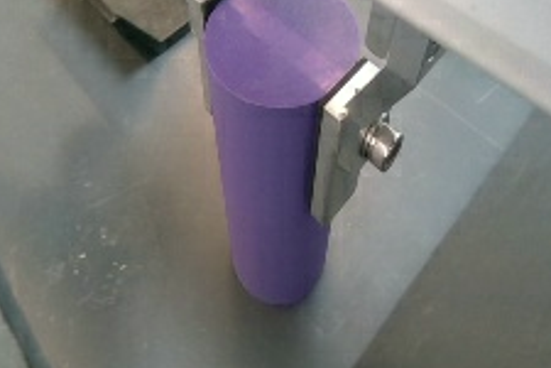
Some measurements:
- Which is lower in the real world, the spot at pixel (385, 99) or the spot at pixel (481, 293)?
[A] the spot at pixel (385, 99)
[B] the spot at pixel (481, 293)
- [B] the spot at pixel (481, 293)
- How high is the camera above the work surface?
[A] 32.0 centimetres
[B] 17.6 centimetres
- [B] 17.6 centimetres
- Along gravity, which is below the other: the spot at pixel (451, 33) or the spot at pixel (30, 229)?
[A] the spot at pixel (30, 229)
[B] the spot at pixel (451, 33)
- [A] the spot at pixel (30, 229)
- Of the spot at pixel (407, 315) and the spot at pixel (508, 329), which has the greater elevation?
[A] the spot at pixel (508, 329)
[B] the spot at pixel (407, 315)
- [A] the spot at pixel (508, 329)
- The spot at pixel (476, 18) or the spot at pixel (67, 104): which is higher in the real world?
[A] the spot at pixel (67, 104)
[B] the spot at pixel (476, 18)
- [B] the spot at pixel (476, 18)
